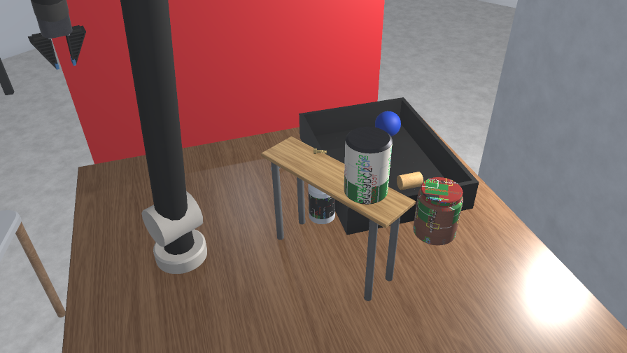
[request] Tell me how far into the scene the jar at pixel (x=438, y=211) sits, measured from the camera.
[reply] Maybe 986mm.
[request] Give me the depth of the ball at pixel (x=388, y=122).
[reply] Approximately 1280mm.
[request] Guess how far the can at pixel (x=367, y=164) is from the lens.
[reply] I'd say 782mm.
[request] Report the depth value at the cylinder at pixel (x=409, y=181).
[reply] Roughly 1171mm.
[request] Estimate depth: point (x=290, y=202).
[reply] Maybe 1166mm.
